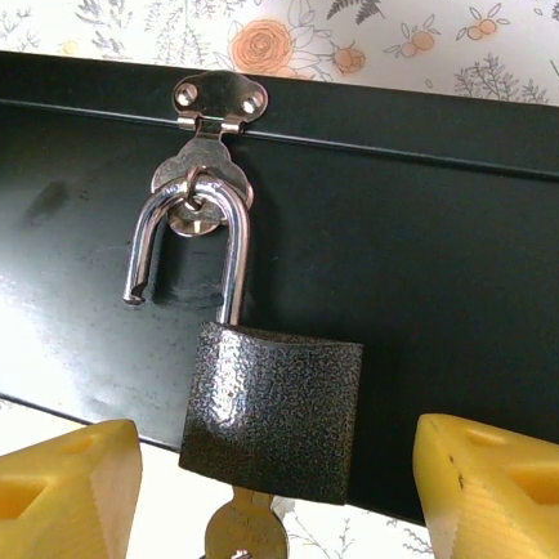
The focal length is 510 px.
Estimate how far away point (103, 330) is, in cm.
11.2
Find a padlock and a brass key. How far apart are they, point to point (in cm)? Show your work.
Padlock: at (274, 411), depth: about 8.5 cm
Brass key: at (242, 531), depth: about 8.8 cm
Difference in the image plane: about 2.3 cm
Depth difference = 8.8 - 8.5 = 0.3 cm
Straight-line distance = sqrt(difference in the image plane^2 + depth difference^2) = sqrt(2.3^2 + 0.3^2) = 2.3 cm
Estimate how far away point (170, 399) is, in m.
0.106
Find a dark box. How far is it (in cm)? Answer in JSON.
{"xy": [474, 276], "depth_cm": 10.1}
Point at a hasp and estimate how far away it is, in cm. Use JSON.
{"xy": [220, 98], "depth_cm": 11.2}
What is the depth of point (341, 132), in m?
0.108
